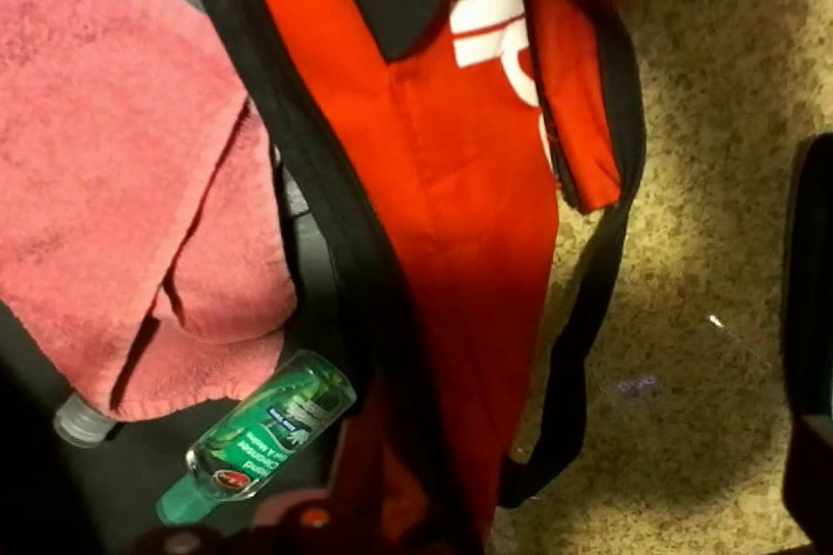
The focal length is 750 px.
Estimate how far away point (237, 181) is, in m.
0.28
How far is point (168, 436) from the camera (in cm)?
37.5
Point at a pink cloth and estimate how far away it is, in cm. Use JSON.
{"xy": [52, 115], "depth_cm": 26.4}
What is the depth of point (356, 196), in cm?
26.5
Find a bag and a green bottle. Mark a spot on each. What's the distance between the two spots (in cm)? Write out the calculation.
Bag: at (446, 108), depth: about 26.4 cm
Green bottle: at (301, 400), depth: about 34.8 cm
Gap in the image plane: about 12.7 cm
Depth gap = 34.8 - 26.4 = 8.4 cm
Straight-line distance = sqrt(gap in the image plane^2 + depth gap^2) = sqrt(12.7^2 + 8.4^2) = 15.2 cm
